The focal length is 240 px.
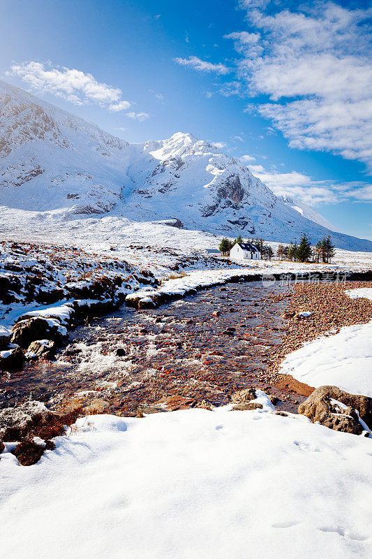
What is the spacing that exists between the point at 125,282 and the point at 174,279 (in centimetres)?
933

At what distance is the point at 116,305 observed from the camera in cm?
1998

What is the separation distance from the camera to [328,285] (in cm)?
3547

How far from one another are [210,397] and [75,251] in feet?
118

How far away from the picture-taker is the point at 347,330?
42.2 feet

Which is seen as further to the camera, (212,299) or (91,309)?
(212,299)

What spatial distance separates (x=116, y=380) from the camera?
9070 mm

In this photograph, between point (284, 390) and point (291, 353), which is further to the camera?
point (291, 353)

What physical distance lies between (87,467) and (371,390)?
7.37 metres

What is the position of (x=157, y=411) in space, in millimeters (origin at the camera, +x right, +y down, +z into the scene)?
(-872, 4007, 7238)

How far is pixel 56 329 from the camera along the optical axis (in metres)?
12.6

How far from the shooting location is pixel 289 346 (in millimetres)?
11961

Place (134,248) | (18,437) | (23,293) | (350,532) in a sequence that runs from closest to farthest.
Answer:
(350,532), (18,437), (23,293), (134,248)

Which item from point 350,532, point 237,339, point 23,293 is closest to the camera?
point 350,532

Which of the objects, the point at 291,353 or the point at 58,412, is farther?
the point at 291,353

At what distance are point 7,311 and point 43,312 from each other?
2.15 meters

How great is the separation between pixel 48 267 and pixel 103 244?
48.6m

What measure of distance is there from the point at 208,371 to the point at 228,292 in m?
18.5

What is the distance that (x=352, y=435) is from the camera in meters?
5.02

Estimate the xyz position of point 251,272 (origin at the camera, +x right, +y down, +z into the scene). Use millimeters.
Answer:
(12302, -1243, 44562)

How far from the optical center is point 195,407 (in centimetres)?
716

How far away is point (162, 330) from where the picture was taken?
14.6m

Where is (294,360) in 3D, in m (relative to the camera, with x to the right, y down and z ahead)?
(4.66, 3.48, 10.17)
